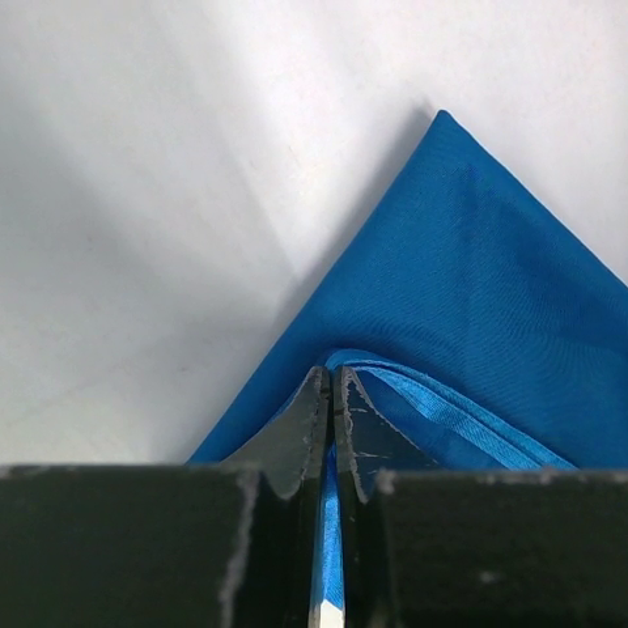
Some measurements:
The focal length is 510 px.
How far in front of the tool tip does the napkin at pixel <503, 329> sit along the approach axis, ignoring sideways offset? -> 1.4 in.
